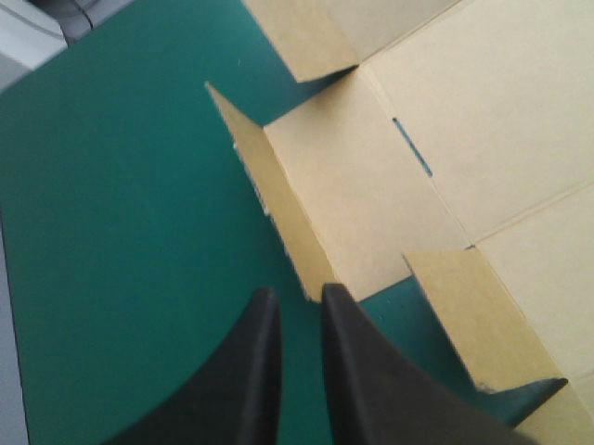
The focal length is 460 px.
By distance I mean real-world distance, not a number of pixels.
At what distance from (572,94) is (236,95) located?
0.272 meters

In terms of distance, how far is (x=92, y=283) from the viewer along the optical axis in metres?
0.443

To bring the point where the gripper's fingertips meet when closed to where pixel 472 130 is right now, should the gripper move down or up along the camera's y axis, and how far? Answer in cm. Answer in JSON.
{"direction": "up", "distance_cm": 8.3}

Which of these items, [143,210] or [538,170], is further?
[143,210]

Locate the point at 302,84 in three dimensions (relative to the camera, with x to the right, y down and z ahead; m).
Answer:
(0.008, -0.102, 0.410)

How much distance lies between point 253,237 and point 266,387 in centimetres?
30.7

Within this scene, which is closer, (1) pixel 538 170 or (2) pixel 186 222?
(1) pixel 538 170

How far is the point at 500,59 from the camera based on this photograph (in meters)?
0.343

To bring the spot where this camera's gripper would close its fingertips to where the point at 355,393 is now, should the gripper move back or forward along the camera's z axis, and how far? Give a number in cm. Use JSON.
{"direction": "back", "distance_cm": 4.9}

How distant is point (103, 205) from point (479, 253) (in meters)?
0.349

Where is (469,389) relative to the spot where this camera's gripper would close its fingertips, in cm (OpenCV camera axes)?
(11.5, 9.6, 18.8)

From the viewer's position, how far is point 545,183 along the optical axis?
0.316 meters

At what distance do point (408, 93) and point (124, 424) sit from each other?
0.364 meters

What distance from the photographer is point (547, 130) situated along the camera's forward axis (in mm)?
321

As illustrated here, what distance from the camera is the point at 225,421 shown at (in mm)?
64

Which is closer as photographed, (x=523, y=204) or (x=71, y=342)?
(x=523, y=204)

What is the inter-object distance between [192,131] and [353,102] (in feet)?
0.520

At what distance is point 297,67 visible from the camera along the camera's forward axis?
1.023ft

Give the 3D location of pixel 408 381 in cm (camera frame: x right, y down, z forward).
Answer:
(1.8, 2.9, 7.3)

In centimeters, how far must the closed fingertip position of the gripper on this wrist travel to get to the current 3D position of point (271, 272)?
26.1

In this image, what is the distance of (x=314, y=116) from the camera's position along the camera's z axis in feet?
1.301

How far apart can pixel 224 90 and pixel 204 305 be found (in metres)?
0.201

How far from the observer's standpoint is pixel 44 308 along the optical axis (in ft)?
1.499

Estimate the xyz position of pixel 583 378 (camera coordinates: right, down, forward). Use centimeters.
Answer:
(17.9, 11.1, 28.6)

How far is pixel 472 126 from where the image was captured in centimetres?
34.1
